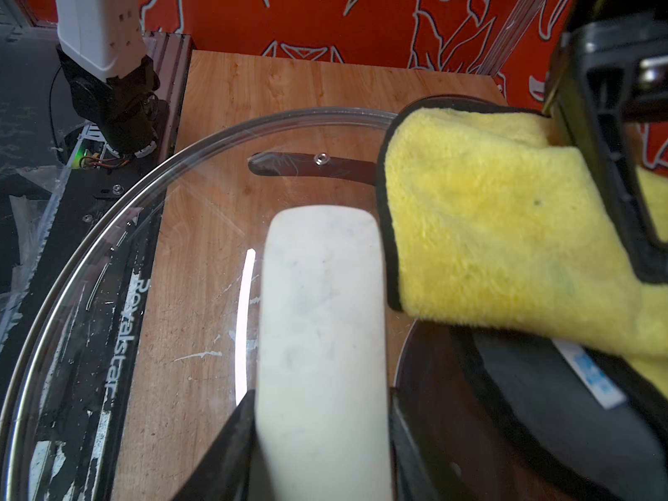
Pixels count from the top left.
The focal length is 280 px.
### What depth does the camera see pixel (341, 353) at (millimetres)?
93

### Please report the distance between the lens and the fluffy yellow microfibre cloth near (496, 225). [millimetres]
115

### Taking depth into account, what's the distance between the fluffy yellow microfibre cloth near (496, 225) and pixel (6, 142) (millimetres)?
626

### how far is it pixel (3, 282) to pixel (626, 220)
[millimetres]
527

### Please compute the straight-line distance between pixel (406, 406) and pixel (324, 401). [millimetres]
25

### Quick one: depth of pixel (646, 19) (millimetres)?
99

